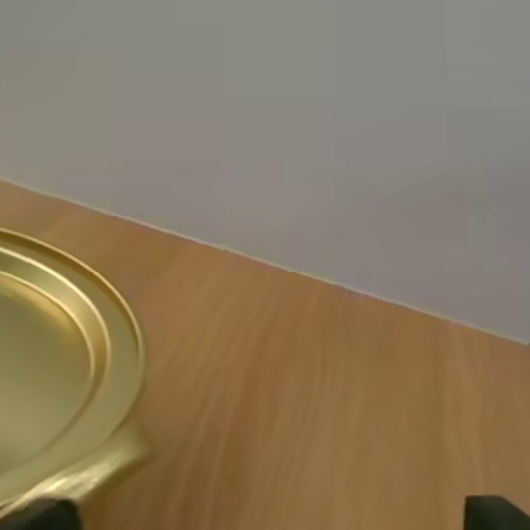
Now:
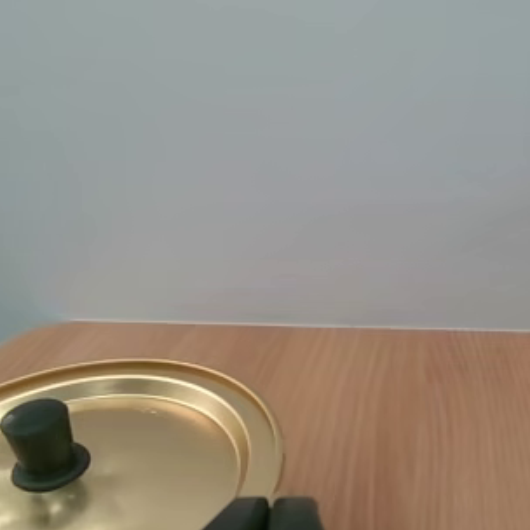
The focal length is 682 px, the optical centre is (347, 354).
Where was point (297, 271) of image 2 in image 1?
[206, 181]
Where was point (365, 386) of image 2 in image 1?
[246, 322]
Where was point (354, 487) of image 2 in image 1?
[209, 426]
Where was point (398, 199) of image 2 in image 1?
[332, 139]
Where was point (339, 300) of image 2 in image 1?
[241, 225]
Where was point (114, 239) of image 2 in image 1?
[8, 84]
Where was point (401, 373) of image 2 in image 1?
[286, 319]
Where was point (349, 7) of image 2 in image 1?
out of view
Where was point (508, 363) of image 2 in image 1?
[393, 337]
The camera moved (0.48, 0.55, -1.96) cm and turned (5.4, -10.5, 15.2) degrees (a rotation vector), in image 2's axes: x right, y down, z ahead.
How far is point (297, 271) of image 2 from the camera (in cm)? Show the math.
Match in image 1: (206, 181)
Lens distortion: small
With the camera's turn undone = (206, 181) rotated by (-5.4, 10.5, -15.2) degrees = (303, 276)
Disparity in x = 303 - 297 = 6 px, too small to triangulate
Depth by eye: about 49.2 cm
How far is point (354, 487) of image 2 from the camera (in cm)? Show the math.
Match in image 1: (209, 426)
Lens distortion: small
With the camera's turn undone = (209, 426) rotated by (-5.4, 10.5, -15.2) degrees = (365, 507)
Disparity in y = 507 - 487 = 20 px
Pixels from centre = 507 - 354 = 153 px
Depth = (focal length * move down - pixels from centre * move ahead) / disparity = (682 * 0.55 - 153 * (-1.96)) / 20 = (375.1 - (-299.88)) / 20 = 674.98 / 20 = 33.7 cm
